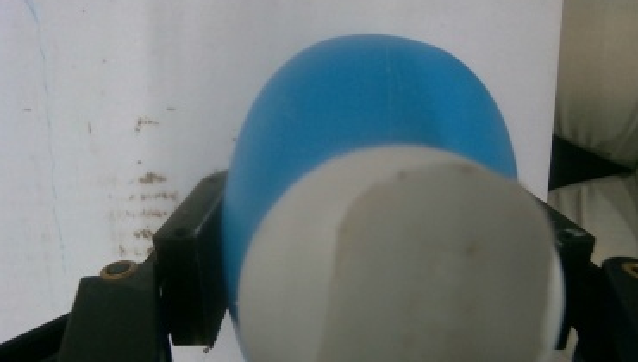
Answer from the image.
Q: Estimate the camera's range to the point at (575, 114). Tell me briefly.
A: It's roughly 14.4 in from the lens.
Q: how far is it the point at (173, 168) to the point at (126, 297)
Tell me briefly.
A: About 6.7 in, straight-line.
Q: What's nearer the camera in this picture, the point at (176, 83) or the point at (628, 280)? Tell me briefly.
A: The point at (628, 280), I think.
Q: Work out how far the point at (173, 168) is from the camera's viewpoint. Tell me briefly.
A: Its depth is about 8.8 in.
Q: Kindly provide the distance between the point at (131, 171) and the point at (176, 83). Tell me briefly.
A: About 2.3 in.
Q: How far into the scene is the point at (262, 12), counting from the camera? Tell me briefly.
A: 8.3 in, roughly.
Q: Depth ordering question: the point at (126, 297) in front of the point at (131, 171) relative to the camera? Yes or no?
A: yes
